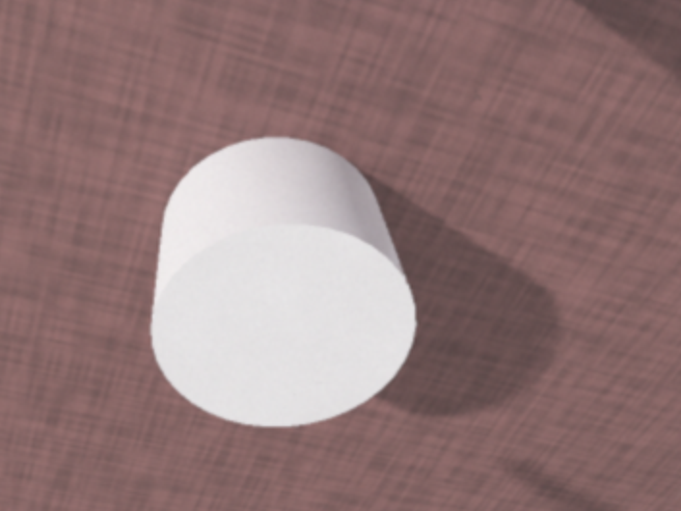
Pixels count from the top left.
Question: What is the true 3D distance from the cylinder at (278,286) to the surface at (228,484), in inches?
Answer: Approx. 4.6 inches

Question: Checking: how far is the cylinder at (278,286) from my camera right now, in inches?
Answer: Approx. 5.7 inches

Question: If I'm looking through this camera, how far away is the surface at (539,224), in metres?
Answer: Approx. 0.193 metres

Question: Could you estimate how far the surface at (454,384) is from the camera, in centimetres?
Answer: Approx. 22.3 centimetres

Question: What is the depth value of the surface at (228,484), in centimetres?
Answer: Approx. 23.6 centimetres

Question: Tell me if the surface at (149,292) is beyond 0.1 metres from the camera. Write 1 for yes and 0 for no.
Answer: 1

